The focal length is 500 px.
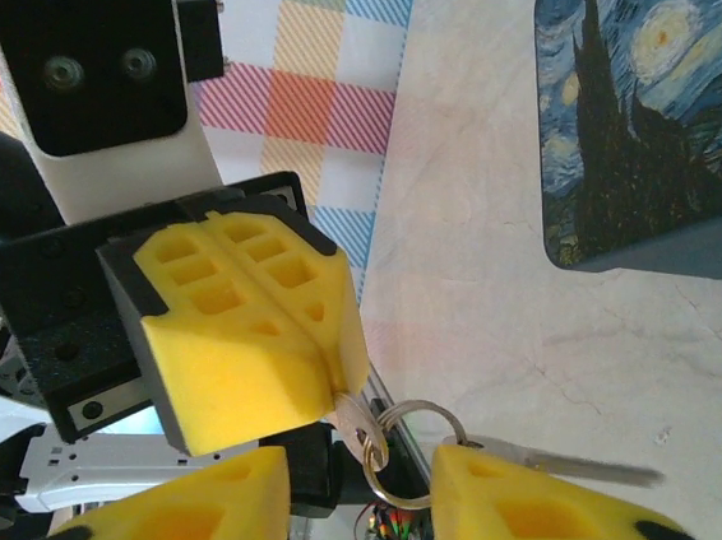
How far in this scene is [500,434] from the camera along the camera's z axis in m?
0.345

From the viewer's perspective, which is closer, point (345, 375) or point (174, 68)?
point (345, 375)

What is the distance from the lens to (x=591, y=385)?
267mm

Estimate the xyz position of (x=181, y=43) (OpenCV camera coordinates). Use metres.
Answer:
(-0.050, -0.063, 0.140)

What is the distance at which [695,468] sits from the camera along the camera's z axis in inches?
8.05

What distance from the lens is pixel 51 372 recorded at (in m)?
0.139

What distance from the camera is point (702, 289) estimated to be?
21.1 centimetres

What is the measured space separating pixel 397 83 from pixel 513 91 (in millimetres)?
369

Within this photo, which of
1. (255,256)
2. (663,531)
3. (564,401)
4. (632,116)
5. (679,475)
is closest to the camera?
(663,531)

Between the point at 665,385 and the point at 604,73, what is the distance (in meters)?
0.139

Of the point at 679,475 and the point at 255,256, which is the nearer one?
the point at 255,256

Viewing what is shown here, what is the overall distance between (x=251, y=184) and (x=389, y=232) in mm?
463

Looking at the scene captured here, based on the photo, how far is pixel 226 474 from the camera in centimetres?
7.8

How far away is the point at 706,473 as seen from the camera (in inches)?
7.88

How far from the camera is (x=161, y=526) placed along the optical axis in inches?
2.70

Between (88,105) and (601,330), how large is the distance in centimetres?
25.1

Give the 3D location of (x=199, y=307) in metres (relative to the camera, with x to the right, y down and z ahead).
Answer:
(-0.034, 0.008, 0.105)
